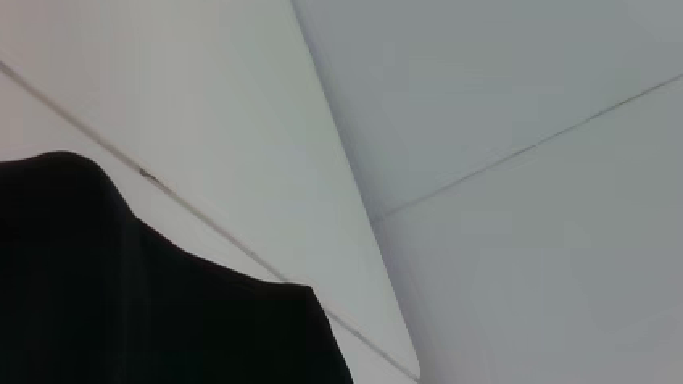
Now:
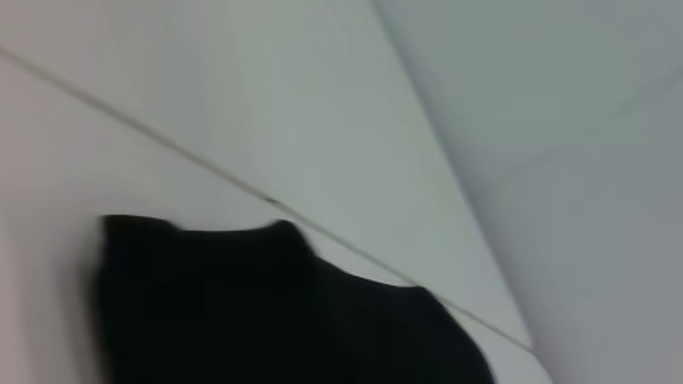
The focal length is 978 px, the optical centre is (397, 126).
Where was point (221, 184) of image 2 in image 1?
[87, 144]
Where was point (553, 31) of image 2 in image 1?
[474, 55]
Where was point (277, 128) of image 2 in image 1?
[166, 102]
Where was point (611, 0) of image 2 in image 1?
[536, 30]
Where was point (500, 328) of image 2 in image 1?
[389, 353]
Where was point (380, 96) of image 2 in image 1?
[289, 98]
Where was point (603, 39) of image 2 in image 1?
[524, 68]
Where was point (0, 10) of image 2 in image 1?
out of view
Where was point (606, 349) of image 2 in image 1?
out of view
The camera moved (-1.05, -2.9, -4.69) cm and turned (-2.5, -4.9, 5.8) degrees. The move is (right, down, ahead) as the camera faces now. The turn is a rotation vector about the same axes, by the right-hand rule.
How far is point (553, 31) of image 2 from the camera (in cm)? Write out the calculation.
Match in image 1: (474, 55)
Lens distortion: small
Without the rotation = (474, 55) rotated by (2.5, 4.9, -5.8) degrees = (549, -1)
Parallax in y = -1 - 31 = -32 px
Pixels from centre = -1 - 126 = -127 px
Depth = (focal length * move down - pixels from centre * move ahead) / parallax = (978 * (-2.9) - (-127) * (-4.69)) / (-32) = (-2836.2 - 595.63) / (-32) = -3431.83 / (-32) = 107.2 cm
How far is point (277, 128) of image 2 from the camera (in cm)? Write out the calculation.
Match in image 1: (166, 102)
Lens distortion: small
Without the rotation = (166, 102) rotated by (2.5, 4.9, -5.8) degrees = (249, 79)
Parallax in y = 79 - 128 = -49 px
Pixels from centre = 79 - 126 = -47 px
Depth = (focal length * move down - pixels from centre * move ahead) / parallax = (978 * (-2.9) - (-47) * (-4.69)) / (-49) = (-2836.2 - 220.43) / (-49) = -3056.63 / (-49) = 62.4 cm
